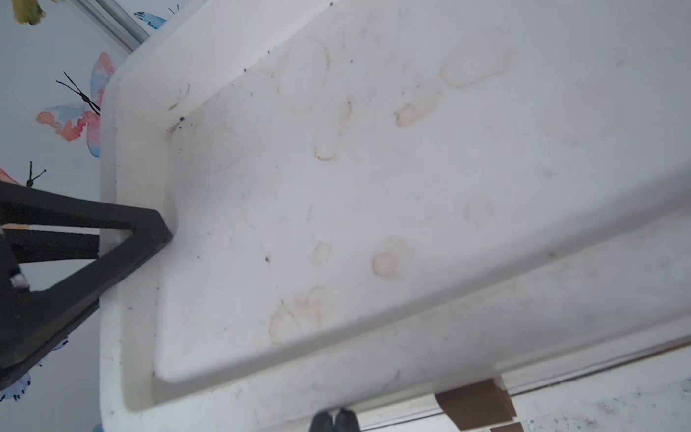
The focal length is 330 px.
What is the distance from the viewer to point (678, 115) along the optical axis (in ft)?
0.302

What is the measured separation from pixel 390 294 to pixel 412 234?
20 mm

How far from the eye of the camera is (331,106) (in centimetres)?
15.3

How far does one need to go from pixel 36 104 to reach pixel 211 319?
516 mm

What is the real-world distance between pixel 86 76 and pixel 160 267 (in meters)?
0.500

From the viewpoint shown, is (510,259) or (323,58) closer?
(510,259)

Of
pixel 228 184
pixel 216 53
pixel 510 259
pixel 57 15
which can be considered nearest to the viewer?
pixel 510 259

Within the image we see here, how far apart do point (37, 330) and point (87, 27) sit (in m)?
0.574

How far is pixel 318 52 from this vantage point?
170mm

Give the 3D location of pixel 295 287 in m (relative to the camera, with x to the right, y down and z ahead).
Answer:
(-0.019, 0.026, 0.126)

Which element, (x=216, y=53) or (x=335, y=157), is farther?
(x=216, y=53)

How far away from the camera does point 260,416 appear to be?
0.316ft

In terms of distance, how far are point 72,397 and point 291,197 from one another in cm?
56.2

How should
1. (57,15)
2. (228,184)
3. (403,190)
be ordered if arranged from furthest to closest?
(57,15) > (228,184) > (403,190)

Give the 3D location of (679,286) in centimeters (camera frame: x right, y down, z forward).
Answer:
(6.7, 1.4, 6.9)

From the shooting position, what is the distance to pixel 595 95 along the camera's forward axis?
0.103m

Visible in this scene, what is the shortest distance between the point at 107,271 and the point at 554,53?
17.4 centimetres

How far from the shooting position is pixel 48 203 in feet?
0.402

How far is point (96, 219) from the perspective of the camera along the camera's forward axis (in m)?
0.128

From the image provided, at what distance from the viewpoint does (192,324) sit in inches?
5.53

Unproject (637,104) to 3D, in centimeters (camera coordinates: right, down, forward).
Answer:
(7.9, -2.8, 9.7)

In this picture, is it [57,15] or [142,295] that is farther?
[57,15]

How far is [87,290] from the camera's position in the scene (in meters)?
0.116
